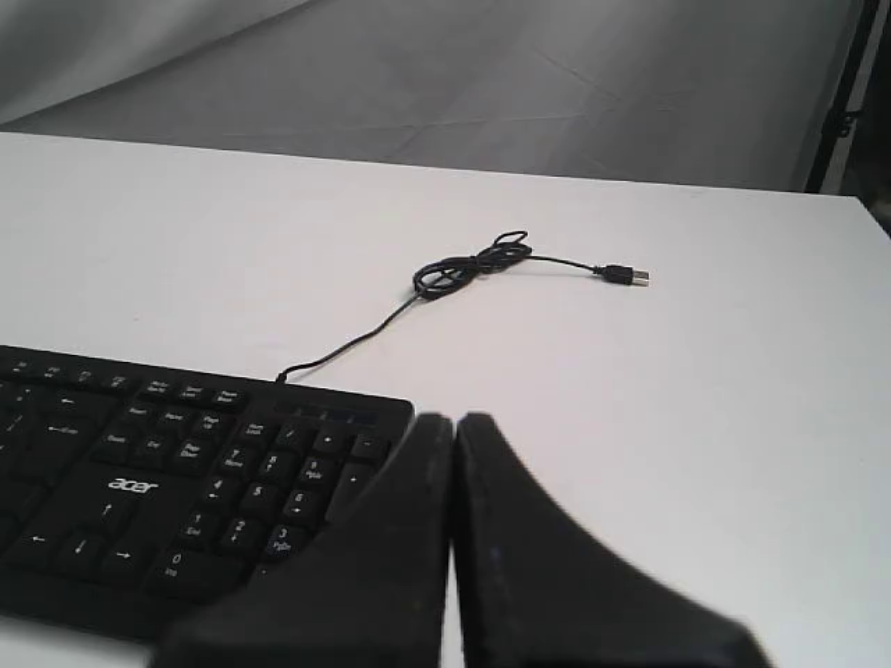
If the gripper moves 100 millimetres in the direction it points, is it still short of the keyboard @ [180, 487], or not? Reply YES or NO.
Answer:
YES.
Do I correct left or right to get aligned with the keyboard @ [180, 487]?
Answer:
Left for the keyboard @ [180, 487].
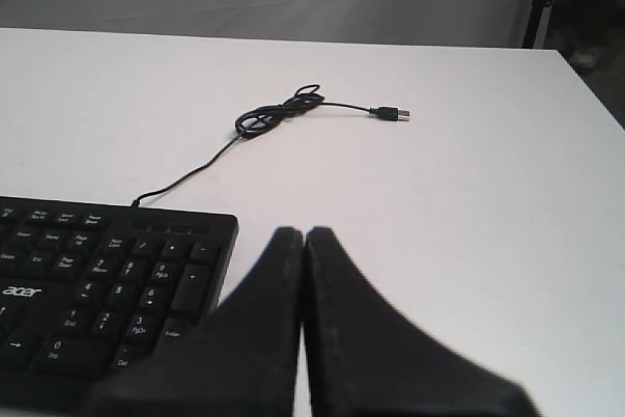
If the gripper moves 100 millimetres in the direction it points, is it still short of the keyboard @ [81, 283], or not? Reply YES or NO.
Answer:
YES.
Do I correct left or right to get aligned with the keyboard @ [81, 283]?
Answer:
Left for the keyboard @ [81, 283].
